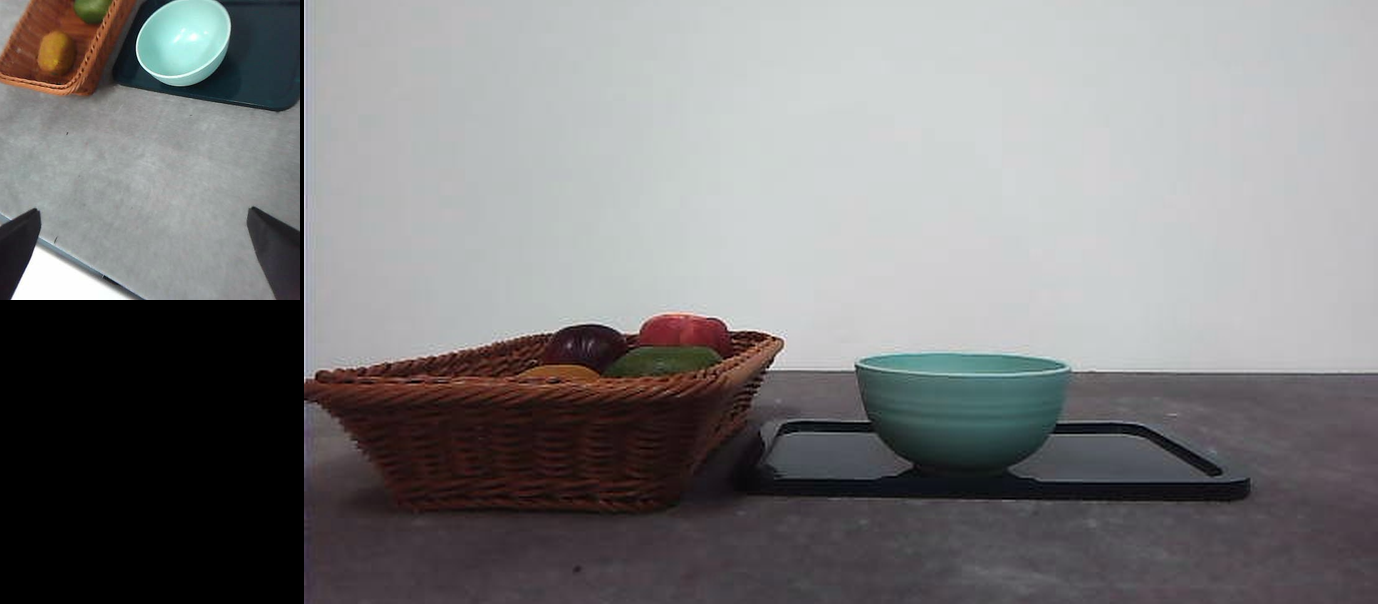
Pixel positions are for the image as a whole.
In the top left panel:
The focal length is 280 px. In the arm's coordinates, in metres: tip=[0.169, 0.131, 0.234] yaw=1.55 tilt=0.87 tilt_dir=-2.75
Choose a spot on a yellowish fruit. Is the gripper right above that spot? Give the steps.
Yellowish fruit: pixel (56, 52)
Going straight down, the gripper lands at: (230, 249)
Offset right in the picture ≈ -0.217 m
Offset up in the picture ≈ 0.285 m
Picture right, in the arm's axes = (cos(yaw), sin(yaw)) = (cos(1.55), sin(1.55)) = (0.021, 1.000)
Picture up, in the arm's axes = (-sin(yaw), cos(yaw)) = (-1.000, 0.021)
Move = offset right · picture right + offset up · picture up = -0.217 · (0.021, 1.000) + 0.285 · (-1.000, 0.021) = (-0.290, -0.211) m
Target = tip + move = (0.169, 0.131) + (-0.290, -0.211) = (-0.121, -0.080) m
Distance to move = √((-0.290)² + (-0.211)²) = 0.359 m
Lined up (within 0.02 m)? 0.359 ≥ 0.02, so no
